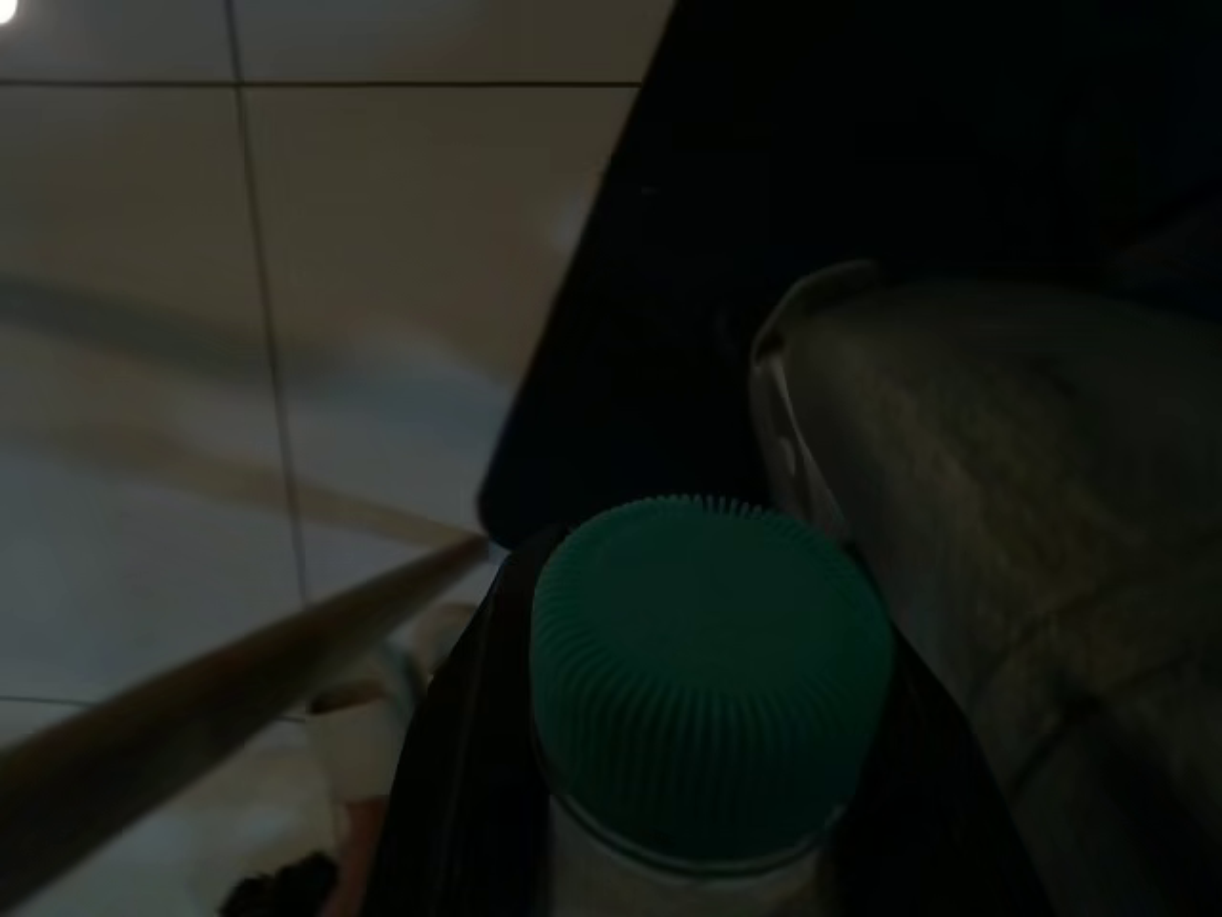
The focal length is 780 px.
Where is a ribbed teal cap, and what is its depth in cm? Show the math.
Pixel: (711, 644)
Edge pixels: (531, 679), (888, 679)
Apparent size = 888 - 531 = 357 px
True size ≈ 3.0 cm
Distance from the camera = focal length * true size / apparent size = 780 * 3.0 / 357 = 6.6 cm
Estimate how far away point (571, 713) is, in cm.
6.1
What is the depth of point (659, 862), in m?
0.063
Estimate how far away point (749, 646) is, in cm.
6.3
